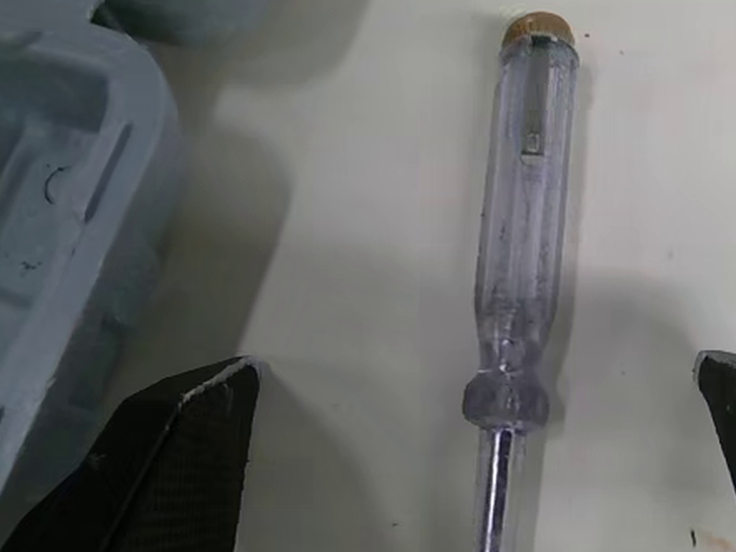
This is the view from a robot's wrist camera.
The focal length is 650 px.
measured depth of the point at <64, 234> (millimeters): 89
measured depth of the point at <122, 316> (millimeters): 101
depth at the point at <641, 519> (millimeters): 93
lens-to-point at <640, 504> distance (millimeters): 94
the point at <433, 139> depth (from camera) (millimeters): 116
